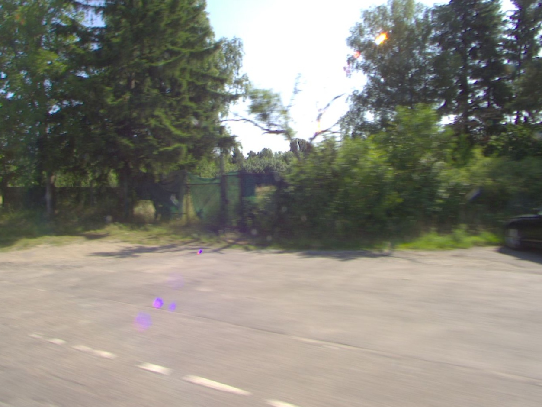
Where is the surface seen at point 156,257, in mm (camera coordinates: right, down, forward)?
(-2913, 1314, 10672)

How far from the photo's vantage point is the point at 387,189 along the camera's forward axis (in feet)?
44.0

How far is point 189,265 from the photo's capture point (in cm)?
967

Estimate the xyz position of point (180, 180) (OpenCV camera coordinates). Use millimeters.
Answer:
(-3554, -874, 16379)

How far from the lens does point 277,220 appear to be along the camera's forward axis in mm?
14059

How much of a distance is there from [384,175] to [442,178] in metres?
2.01

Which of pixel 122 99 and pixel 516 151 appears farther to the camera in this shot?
pixel 516 151

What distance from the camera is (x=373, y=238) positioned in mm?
12973

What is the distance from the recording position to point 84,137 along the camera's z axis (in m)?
16.6

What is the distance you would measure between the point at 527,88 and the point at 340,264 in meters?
23.6

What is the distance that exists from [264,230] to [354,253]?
3.44 m

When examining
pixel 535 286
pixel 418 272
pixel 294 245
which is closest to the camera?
pixel 535 286

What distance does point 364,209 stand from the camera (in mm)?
13072

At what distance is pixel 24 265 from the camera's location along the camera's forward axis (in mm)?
9430

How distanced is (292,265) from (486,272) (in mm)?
3856

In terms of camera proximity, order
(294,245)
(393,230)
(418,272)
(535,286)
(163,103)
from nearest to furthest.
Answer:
(535,286)
(418,272)
(294,245)
(393,230)
(163,103)

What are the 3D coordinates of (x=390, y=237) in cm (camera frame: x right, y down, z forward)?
(361, 99, 1319)

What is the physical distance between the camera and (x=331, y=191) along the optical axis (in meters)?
13.8

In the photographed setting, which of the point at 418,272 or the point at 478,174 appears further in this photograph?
the point at 478,174

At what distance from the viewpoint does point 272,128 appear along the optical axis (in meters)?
14.3

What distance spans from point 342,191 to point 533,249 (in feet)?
17.8

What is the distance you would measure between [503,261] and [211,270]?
21.9ft

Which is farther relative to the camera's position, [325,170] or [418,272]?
[325,170]
